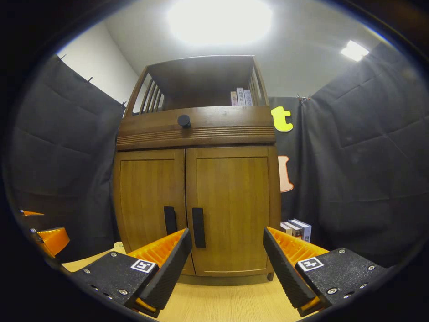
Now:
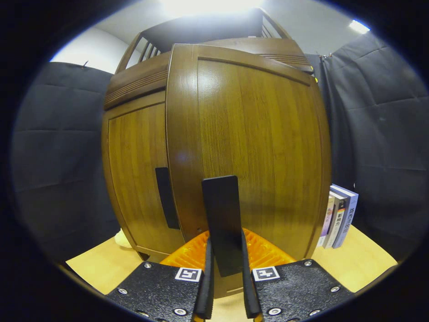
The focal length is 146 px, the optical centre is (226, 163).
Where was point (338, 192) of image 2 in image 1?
[296, 225]
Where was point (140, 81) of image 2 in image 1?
[150, 135]
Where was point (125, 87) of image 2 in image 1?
[136, 135]
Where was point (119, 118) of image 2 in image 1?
[130, 162]
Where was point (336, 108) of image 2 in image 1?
[307, 151]
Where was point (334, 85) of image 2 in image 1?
[307, 130]
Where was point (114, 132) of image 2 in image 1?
[125, 172]
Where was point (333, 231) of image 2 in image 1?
hidden
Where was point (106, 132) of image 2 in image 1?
[118, 169]
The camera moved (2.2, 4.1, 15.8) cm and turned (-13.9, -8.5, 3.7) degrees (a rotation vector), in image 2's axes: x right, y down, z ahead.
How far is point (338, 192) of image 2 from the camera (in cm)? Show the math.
Match in image 1: (296, 225)
Lens distortion: too large to triangulate
Estimated depth: about 38.5 cm
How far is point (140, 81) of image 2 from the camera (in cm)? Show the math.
Match in image 1: (150, 135)
Lens distortion: too large to triangulate
Estimated depth: about 26.5 cm
